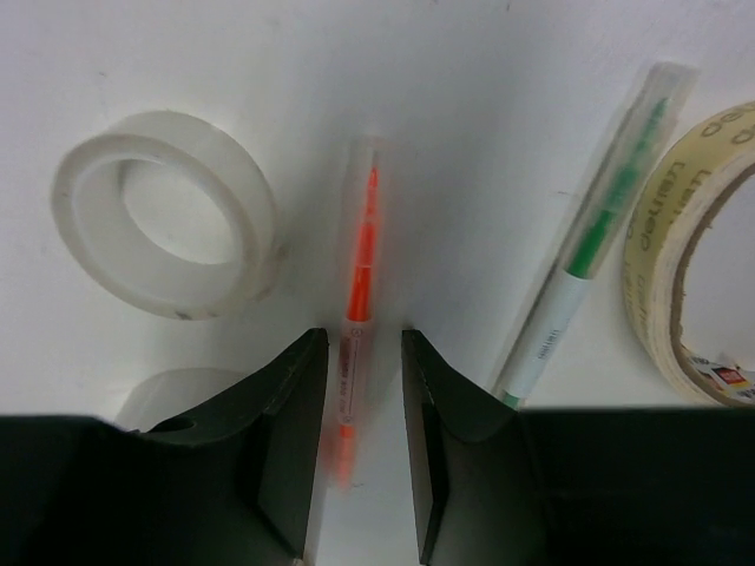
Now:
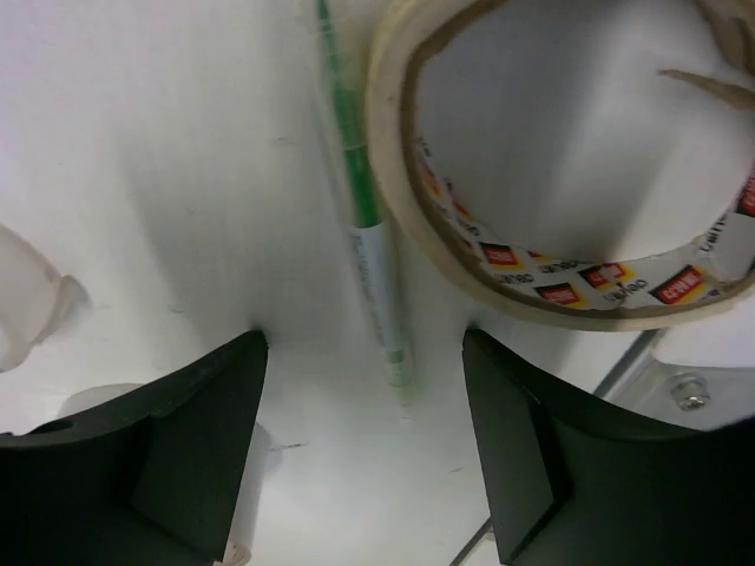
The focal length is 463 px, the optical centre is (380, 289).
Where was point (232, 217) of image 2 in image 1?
[473, 240]
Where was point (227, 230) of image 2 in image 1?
[459, 249]
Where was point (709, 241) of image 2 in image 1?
out of view
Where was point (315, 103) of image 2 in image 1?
[603, 173]
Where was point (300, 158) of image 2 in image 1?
[561, 211]
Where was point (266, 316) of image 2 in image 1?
[429, 338]
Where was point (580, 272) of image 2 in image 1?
[713, 370]
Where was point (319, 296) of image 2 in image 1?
[489, 332]
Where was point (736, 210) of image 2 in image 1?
out of view
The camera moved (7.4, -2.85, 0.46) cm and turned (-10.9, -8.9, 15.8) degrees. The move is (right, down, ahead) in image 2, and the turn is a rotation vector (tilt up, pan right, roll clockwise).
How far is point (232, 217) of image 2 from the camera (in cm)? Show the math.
In image 1: (473, 240)
Lens distortion: small
Without the rotation = (473, 240) rotated by (10.9, 8.9, -15.8) degrees = (525, 108)
Disparity in x = 525 − 232 = 293 px
Pixels from centre = 525 − 380 = 145 px
Depth = (focal length × move right − pixels from centre × move ahead) / disparity = (463 × 7.4 − 145 × 0.46) / 293 = (3426.2 − 66.7) / 293 = 3359.5 / 293 = 11.5 cm
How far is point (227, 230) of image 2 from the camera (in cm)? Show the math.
In image 1: (459, 249)
Lens distortion: small
Without the rotation = (459, 249) rotated by (10.9, 8.9, -15.8) degrees = (512, 123)
Disparity in x = 512 − 227 = 285 px
Pixels from centre = 512 − 380 = 132 px
Depth = (focal length × move right − pixels from centre × move ahead) / disparity = (463 × 7.4 − 132 × 0.46) / 285 = (3426.2 − 60.72) / 285 = 3365.48 / 285 = 11.8 cm
